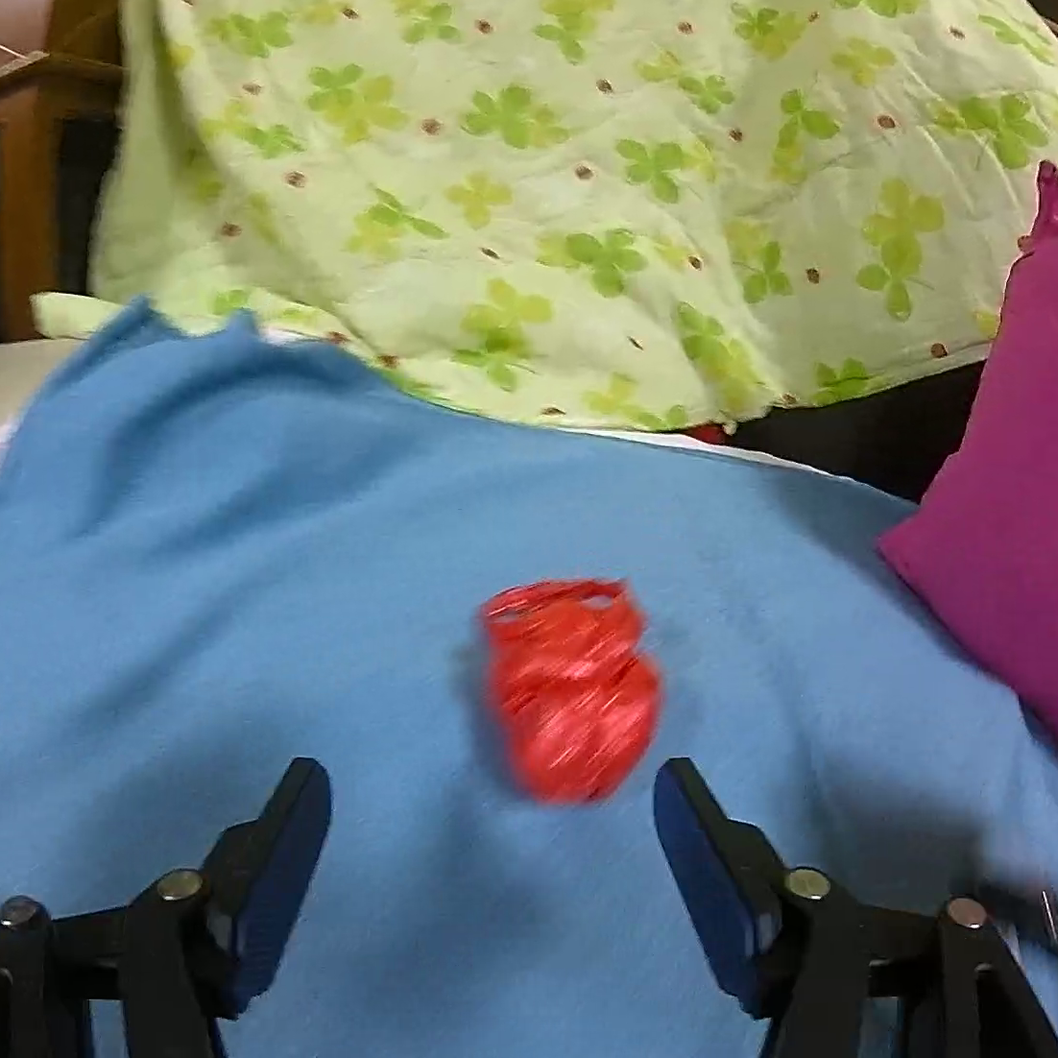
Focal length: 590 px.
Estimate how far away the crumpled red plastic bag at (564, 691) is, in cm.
20.9
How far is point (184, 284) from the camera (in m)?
0.602
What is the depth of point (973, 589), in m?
0.300
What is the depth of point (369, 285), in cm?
53.1
